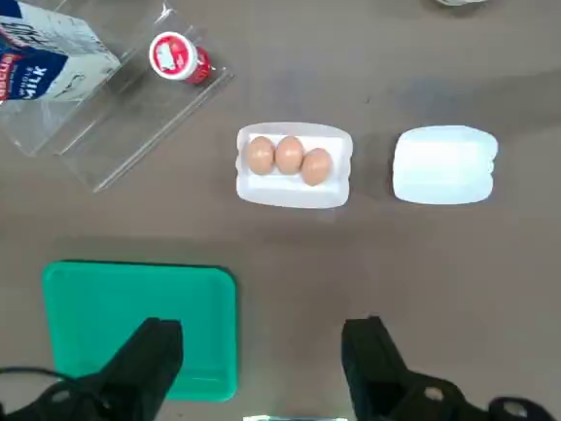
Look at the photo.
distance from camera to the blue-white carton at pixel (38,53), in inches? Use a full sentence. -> In this image, the depth of the blue-white carton at pixel (38,53) is roughly 13.9 in.
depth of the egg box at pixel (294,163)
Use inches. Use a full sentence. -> Relative to the camera, the egg box at pixel (294,163) sits at a depth of 22.0 in.
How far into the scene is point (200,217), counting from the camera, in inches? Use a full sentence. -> In this image, the depth of point (200,217) is roughly 24.6 in.
